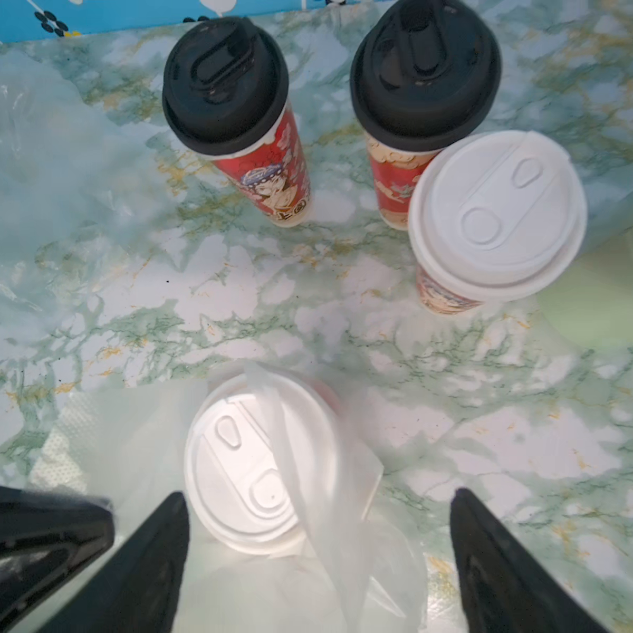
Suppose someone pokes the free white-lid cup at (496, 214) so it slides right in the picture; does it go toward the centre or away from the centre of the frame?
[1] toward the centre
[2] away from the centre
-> 2
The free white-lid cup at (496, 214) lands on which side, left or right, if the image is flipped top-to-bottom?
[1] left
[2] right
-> 2
